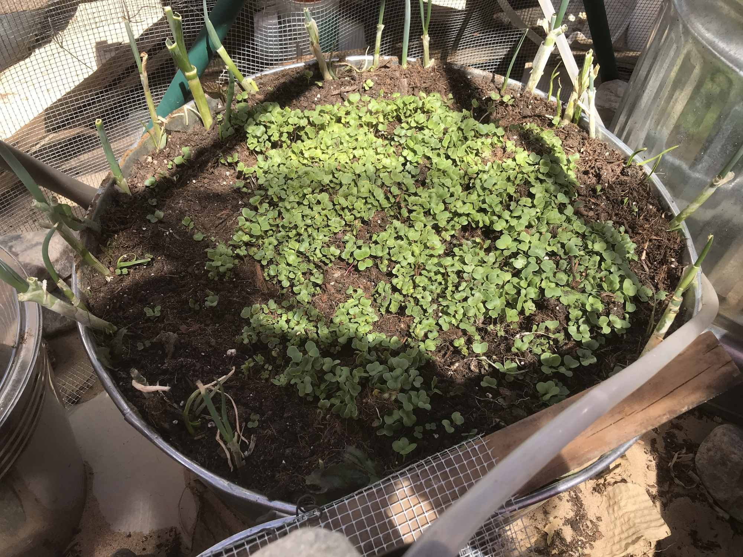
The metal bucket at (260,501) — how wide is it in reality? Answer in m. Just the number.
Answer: 0.411
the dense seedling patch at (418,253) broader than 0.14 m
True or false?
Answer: true
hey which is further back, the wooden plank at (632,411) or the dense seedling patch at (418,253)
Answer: dense seedling patch
